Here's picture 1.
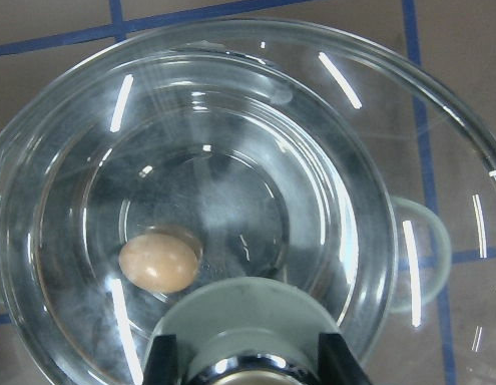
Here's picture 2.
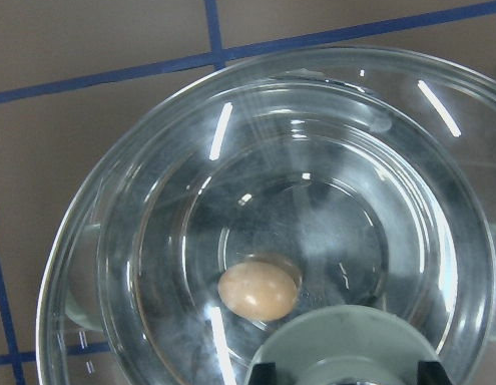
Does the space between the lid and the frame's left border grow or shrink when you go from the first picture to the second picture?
grow
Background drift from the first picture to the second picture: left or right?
right
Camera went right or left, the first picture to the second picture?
left
